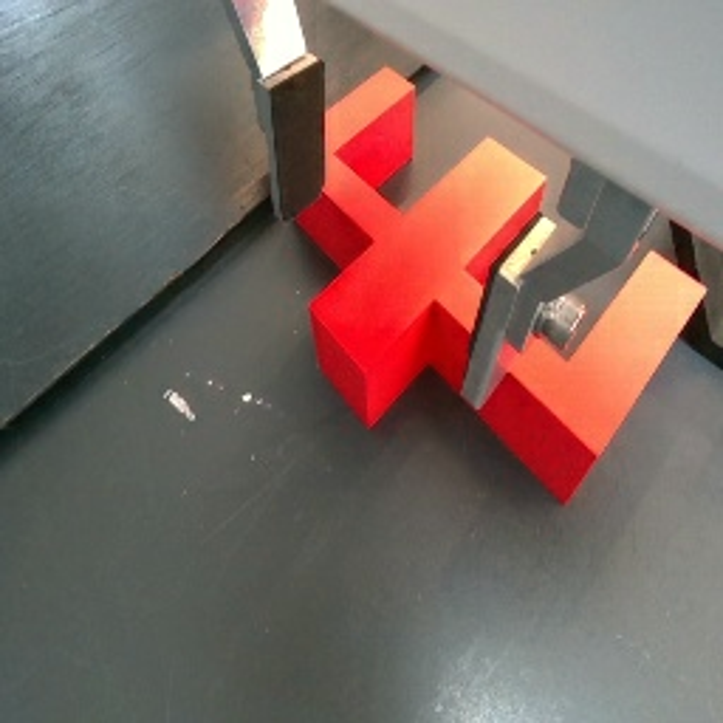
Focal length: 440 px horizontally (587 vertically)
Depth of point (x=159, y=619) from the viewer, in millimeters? Approximately 143 millimeters.
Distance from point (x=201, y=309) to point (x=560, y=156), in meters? 0.188 meters
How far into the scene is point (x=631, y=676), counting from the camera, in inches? The depth is 5.0 inches.
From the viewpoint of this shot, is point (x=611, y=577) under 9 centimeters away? No.
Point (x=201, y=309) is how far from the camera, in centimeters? Somewhere near 19.9 centimeters.
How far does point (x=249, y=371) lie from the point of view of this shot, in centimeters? Roughly 18.3 centimeters.
